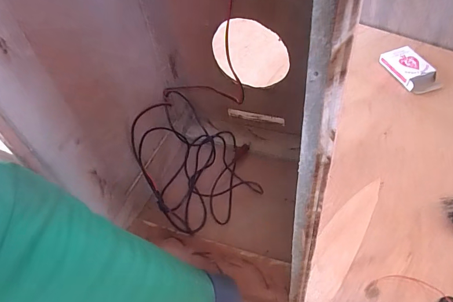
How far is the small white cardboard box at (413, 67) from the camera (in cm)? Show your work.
Opposite edges: (390, 50), (433, 91)
Actual size ~ 11.8 cm
Size in the image = sqrt((433 - 390)**2 + (91 - 50)**2) = 59 px
Focal length ~ 330 px
Distance from the camera = focal length * actual size / size in the image = 330 * 11.8 / 59 = 66.0 cm
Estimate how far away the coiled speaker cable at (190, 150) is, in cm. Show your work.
Opposite edges: (196, 85), (196, 233)
Actual size ~ 21.7 cm
Size in the image = 233 - 85 = 148 px
Distance from the camera = focal length * actual size / size in the image = 330 * 21.7 / 148 = 48.4 cm
